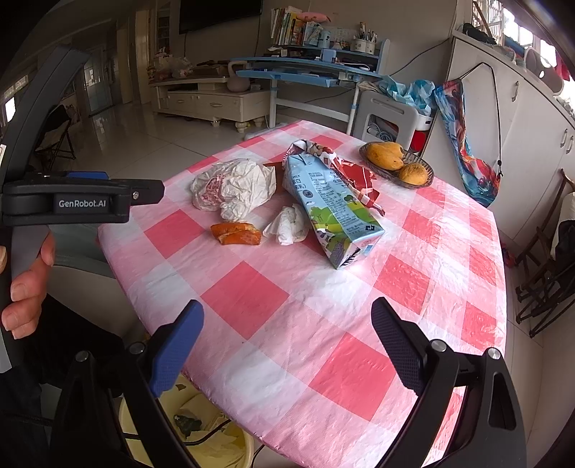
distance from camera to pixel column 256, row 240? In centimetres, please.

~21.3 cm

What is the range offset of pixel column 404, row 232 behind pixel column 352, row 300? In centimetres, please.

~6.6 cm

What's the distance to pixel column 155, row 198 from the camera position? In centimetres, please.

~14.5 cm

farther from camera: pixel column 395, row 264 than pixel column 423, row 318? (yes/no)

Yes

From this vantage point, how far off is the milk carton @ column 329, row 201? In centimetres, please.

~21.7 cm

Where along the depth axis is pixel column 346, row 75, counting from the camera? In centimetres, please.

~78.6 cm

